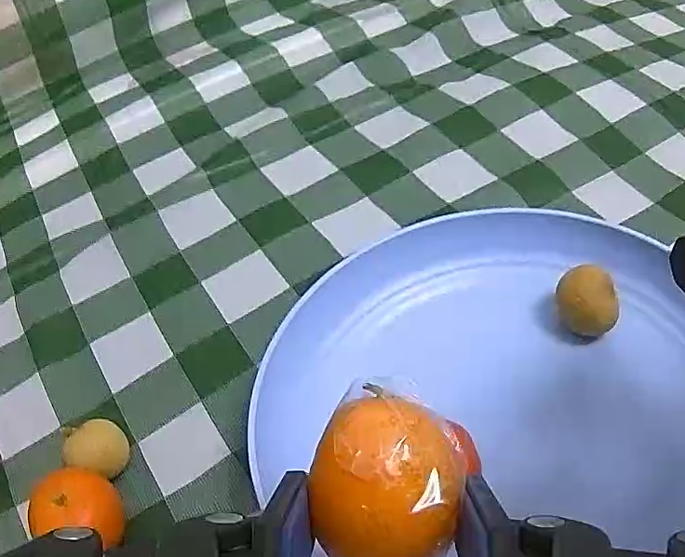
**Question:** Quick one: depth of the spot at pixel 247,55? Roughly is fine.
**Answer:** about 46 centimeters

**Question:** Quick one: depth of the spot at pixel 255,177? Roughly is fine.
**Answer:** about 38 centimeters

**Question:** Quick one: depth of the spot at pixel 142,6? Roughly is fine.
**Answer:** about 47 centimeters

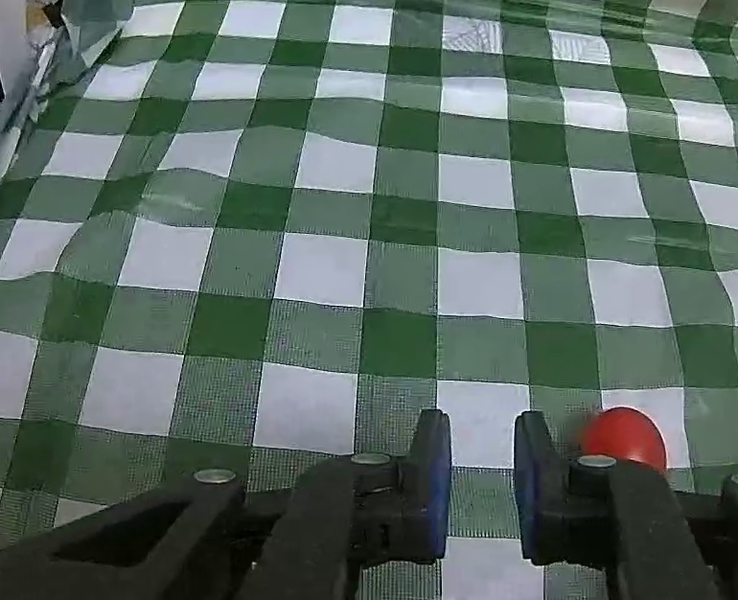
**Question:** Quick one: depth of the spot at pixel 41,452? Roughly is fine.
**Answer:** about 22 centimeters

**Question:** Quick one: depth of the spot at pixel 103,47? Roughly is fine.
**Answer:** about 34 centimeters

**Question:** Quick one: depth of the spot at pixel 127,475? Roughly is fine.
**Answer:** about 22 centimeters

